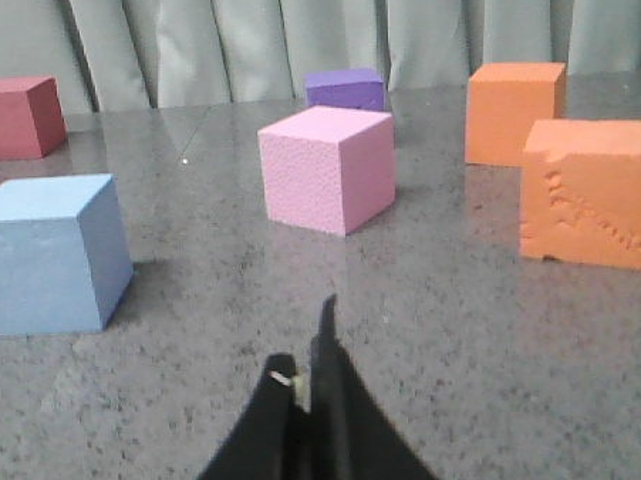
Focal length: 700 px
what's the real distance the spot at 50,281 to the spot at 576,138
1: 0.273 meters
2: 0.516 meters
3: 0.976 meters
1
what's the real distance the spot at 580,188 to the spot at 19,262
1: 0.766 meters
2: 0.274 meters
3: 0.458 meters
4: 0.164 meters
2
what's the real distance the spot at 243,386 to the spot at 161,479
1: 0.031 meters
2: 0.056 meters
2
Find out if the spot at 161,479 is farther than 0.1 meters from the camera
1: Yes
2: No
1
Where along the depth axis is the spot at 243,386, counting from the camera?
1: 0.105 meters
2: 0.063 meters
3: 0.176 meters
4: 0.294 meters
4
Depth estimate for the spot at 580,188, please.
1: 0.352 meters
2: 0.189 meters
1
